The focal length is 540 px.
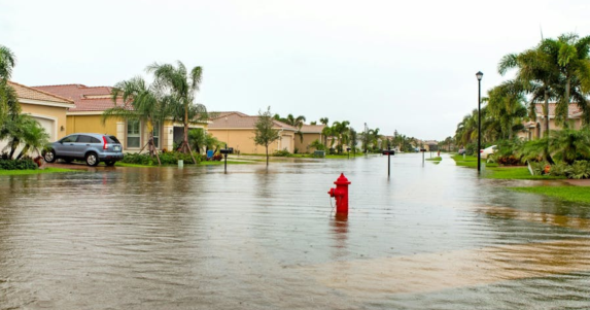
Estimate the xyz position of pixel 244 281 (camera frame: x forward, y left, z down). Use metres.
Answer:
(5.92, 0.56, 1.39)

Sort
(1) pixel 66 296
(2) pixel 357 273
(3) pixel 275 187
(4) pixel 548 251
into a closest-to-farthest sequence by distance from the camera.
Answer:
(1) pixel 66 296 → (2) pixel 357 273 → (4) pixel 548 251 → (3) pixel 275 187

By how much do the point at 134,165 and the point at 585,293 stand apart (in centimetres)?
2878

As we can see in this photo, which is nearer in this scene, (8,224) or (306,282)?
(306,282)

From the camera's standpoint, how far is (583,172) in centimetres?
2232

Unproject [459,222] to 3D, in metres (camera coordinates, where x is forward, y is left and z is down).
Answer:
(10.74, -3.19, 1.32)

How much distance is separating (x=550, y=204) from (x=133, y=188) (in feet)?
38.7

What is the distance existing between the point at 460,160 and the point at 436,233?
47691 mm

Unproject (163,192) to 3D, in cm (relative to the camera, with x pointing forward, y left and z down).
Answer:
(1601, 397, 112)

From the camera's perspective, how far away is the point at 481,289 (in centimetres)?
585

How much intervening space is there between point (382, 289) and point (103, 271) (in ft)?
10.5

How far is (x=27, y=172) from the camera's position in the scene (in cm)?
2335

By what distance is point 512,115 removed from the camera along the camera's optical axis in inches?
1716

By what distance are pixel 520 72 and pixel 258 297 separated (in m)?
26.6

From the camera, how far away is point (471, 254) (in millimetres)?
7649

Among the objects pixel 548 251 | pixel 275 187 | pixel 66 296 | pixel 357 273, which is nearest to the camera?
pixel 66 296

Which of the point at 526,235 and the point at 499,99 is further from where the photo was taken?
the point at 499,99

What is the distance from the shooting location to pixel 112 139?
98.5ft

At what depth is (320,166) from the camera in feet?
124

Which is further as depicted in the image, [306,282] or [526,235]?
[526,235]

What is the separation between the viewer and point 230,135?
64.1 metres

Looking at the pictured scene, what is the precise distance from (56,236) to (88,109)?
30.7m

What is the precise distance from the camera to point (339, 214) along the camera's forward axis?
1147 centimetres
